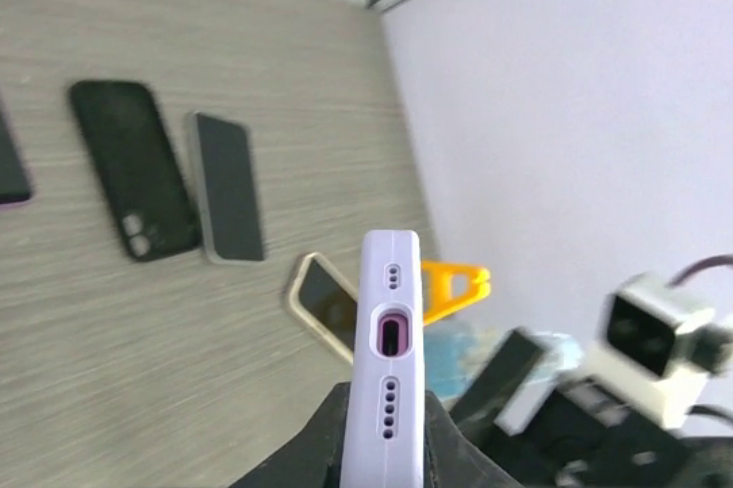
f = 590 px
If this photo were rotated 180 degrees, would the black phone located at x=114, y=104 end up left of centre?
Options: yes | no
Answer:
no
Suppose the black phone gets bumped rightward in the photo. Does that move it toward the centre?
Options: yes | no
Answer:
yes
